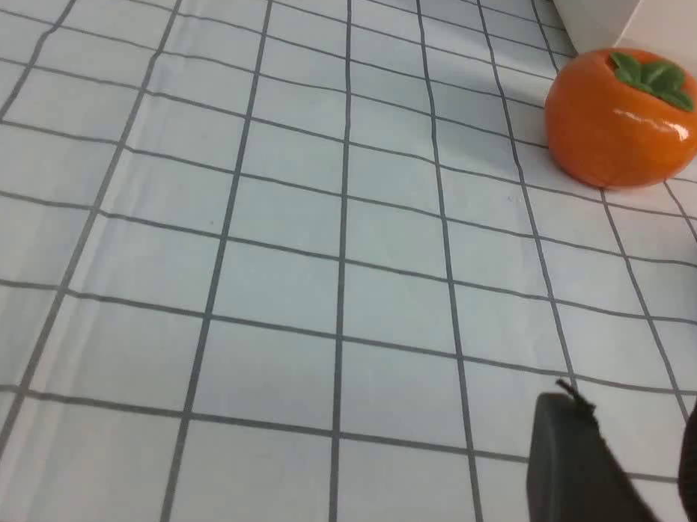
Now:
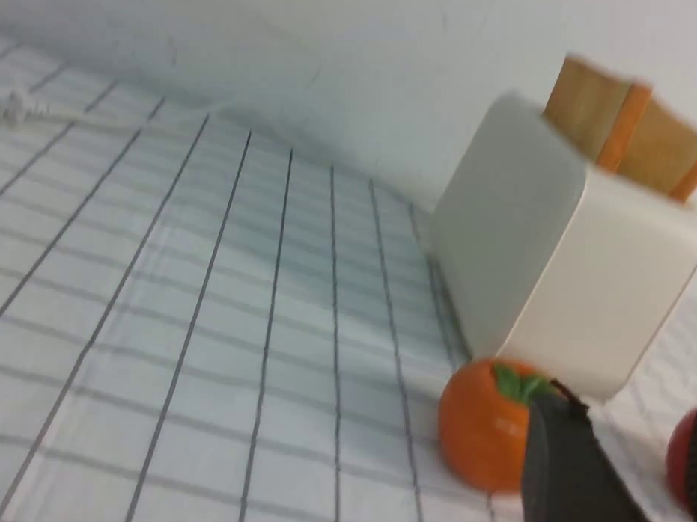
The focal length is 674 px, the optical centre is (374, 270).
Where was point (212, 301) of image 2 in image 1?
[283, 7]
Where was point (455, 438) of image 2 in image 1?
[567, 129]
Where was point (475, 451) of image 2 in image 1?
[590, 141]
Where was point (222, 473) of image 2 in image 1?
[318, 172]
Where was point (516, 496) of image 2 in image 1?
[633, 190]
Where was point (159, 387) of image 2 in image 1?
[240, 92]
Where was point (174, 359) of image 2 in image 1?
[251, 65]
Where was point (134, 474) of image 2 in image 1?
[228, 170]
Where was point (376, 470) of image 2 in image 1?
[480, 169]
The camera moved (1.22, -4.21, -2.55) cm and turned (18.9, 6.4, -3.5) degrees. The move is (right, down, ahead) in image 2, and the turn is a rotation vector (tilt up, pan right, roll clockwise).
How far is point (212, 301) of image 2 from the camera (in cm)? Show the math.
Same point in image 1: (283, 7)
Lens distortion: small
Corrected for the turn = (283, 7) rotated by (-18.9, -6.4, 3.5) degrees = (222, 232)
Disparity in y = 232 - 301 = -69 px
Pixels from centre = 232 - 270 = -38 px
Depth = (focal length * move down - pixels from centre * move ahead) / disparity = (674 * (-4.21) - (-38) * (-2.55)) / (-69) = (-2837.54 - 96.9) / (-69) = -2934.44 / (-69) = 42.5 cm
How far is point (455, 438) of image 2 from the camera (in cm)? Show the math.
Same point in image 1: (567, 129)
Lens distortion: small
Corrected for the turn = (567, 129) rotated by (-18.9, -6.4, 3.5) degrees = (487, 364)
Disparity in y = 364 - 438 = -74 px
Pixels from centre = 364 - 270 = 94 px
Depth = (focal length * move down - pixels from centre * move ahead) / disparity = (674 * (-4.21) - 94 * (-2.55)) / (-74) = (-2837.54 - (-239.7)) / (-74) = -2597.84 / (-74) = 35.1 cm
